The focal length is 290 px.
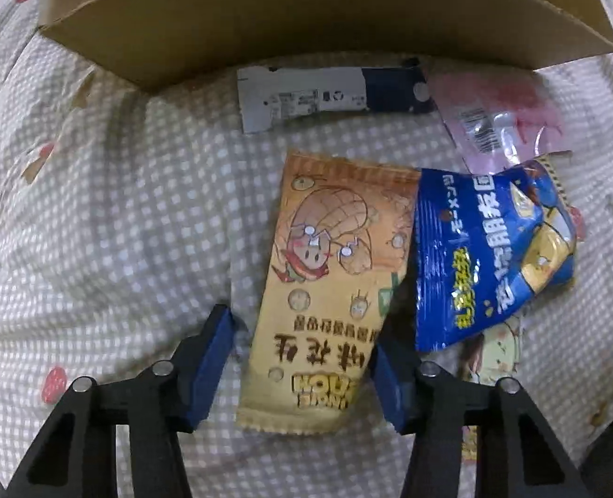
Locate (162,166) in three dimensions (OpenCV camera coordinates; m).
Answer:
(-0.062, -0.035, 0.110)

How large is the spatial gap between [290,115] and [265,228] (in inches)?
1.94

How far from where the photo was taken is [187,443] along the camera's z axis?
99mm

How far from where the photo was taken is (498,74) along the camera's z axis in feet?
0.399

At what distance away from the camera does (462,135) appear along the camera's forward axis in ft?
0.386

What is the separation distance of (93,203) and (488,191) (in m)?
0.167

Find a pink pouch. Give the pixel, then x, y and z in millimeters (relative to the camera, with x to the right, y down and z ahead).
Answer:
(499, 118), at (106, -69, 119)

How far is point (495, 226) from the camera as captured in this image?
0.095 metres

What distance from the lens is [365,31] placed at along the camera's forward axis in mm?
99

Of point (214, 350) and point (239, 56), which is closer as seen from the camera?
point (214, 350)

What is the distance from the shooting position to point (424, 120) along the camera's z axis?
0.118 m

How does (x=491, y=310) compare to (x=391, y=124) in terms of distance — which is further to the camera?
(x=391, y=124)

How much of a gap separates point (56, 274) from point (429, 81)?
210 mm

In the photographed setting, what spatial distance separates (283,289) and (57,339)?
0.403 ft

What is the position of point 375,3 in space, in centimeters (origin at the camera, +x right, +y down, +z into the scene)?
(2.7, -8.9, 7.4)

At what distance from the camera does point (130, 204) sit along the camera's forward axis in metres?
0.105

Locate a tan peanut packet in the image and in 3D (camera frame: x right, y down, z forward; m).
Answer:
[331, 277], at (0.008, 0.009, 0.096)

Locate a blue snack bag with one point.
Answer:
(490, 253)

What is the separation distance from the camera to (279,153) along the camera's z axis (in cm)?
11.4

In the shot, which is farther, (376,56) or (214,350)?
(376,56)
